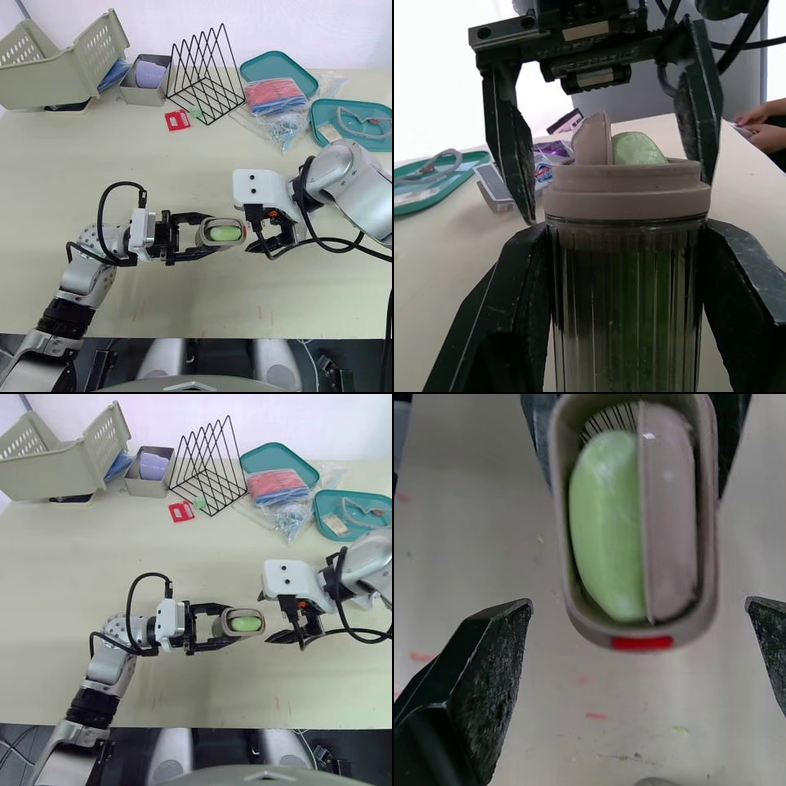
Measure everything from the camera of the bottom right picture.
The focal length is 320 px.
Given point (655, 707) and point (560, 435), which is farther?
point (655, 707)

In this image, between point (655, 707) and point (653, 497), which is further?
point (655, 707)

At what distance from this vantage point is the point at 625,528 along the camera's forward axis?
7.4 cm

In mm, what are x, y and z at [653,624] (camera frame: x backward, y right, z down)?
(-78, 16, 8)

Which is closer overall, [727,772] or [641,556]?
[641,556]

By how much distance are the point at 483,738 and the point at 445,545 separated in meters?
0.150

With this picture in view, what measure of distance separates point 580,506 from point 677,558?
2.7 cm

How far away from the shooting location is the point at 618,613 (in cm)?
7.9

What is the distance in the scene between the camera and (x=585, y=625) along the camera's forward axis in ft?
0.259

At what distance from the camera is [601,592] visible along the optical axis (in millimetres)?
80

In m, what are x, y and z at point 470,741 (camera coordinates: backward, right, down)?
(-0.064, -0.024, 0.030)

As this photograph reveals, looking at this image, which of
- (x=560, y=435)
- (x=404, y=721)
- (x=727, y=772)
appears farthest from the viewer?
(x=727, y=772)

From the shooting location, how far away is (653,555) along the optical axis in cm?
7.2

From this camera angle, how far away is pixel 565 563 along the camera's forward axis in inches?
3.31

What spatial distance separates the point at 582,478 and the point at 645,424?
0.061ft

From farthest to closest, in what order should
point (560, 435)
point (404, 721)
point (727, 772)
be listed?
point (727, 772), point (560, 435), point (404, 721)

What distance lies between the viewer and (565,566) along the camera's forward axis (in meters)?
0.084

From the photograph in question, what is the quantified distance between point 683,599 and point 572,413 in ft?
0.187

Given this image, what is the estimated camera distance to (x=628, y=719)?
17.7cm

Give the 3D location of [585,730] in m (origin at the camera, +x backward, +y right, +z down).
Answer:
(-0.177, -0.002, 0.077)

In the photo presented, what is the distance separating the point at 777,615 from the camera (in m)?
0.083

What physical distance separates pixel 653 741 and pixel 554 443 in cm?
15.9
